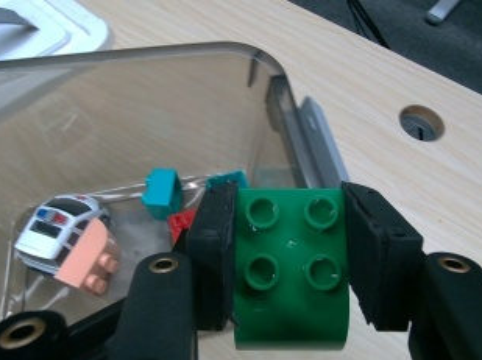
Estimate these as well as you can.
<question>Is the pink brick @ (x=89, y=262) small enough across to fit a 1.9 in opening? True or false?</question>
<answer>True.</answer>
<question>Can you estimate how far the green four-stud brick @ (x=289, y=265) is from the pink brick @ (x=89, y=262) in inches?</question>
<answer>8 in.</answer>
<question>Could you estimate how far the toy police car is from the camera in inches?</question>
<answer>9 in.</answer>
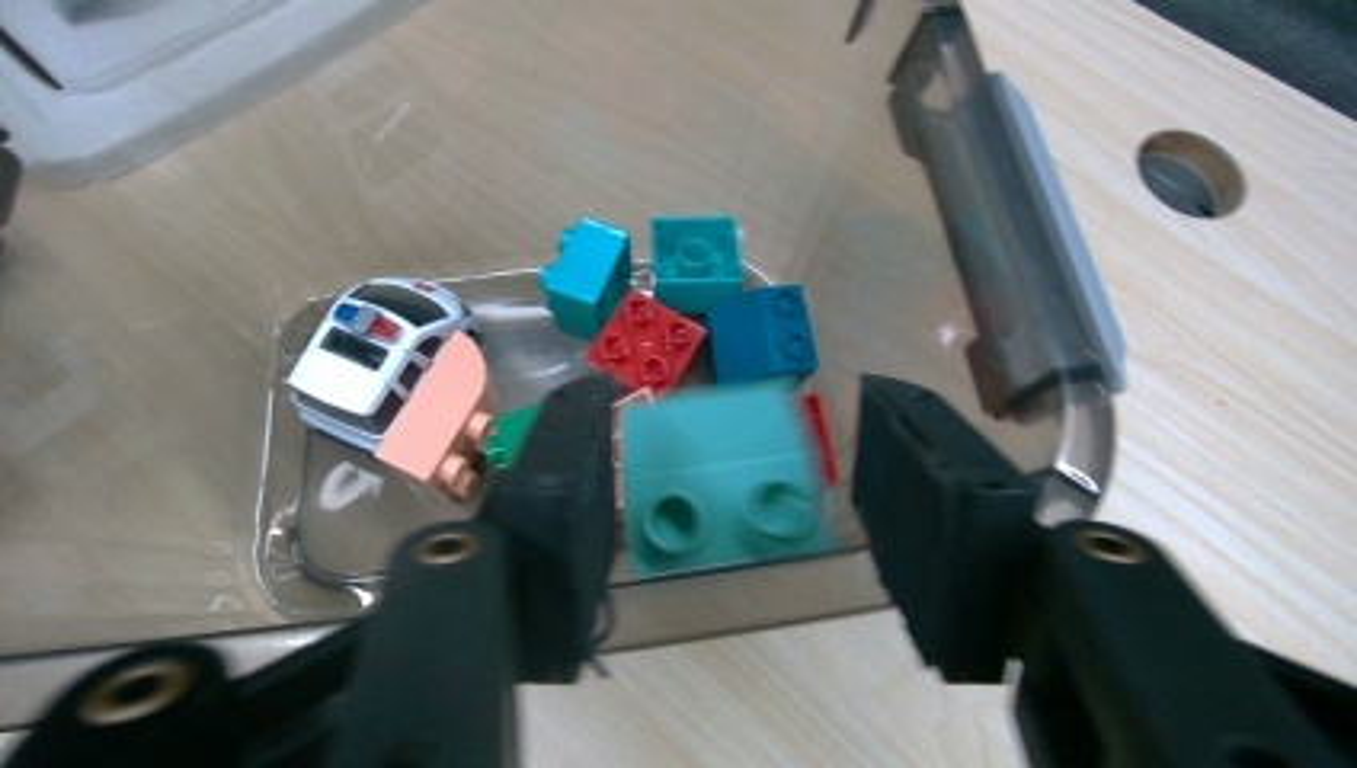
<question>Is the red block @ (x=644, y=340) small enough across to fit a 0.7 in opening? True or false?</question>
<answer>False.</answer>
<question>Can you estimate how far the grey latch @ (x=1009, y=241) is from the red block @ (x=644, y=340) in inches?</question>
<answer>5 in.</answer>
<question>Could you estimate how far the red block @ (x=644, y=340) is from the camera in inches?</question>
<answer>10 in.</answer>
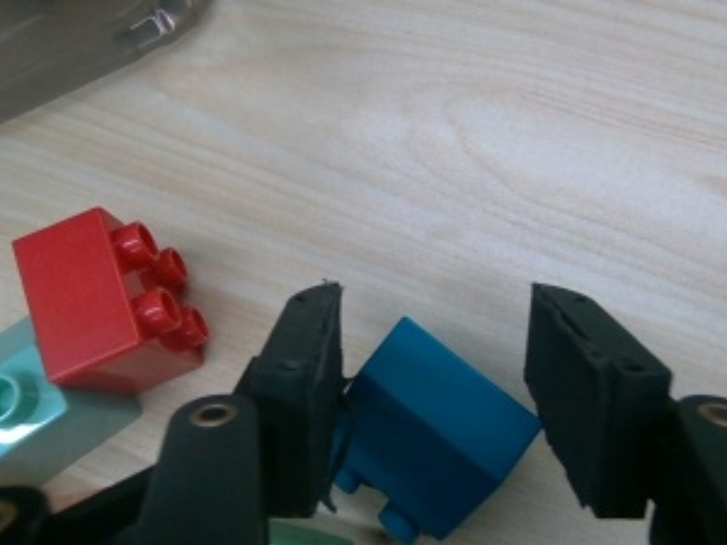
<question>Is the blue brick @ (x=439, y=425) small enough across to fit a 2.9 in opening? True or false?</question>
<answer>True.</answer>
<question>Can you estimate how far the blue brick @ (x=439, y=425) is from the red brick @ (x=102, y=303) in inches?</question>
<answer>3 in.</answer>
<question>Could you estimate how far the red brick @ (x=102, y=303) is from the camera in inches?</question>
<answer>4 in.</answer>
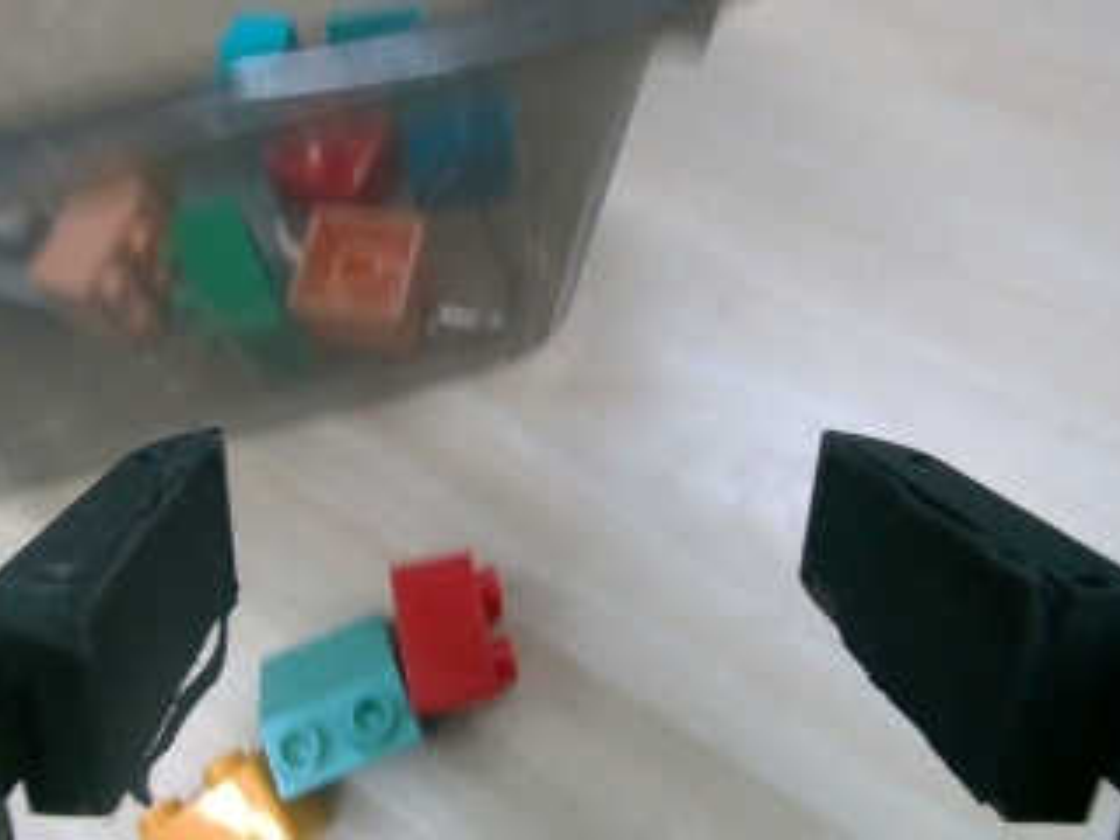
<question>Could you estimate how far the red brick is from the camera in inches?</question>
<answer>6 in.</answer>
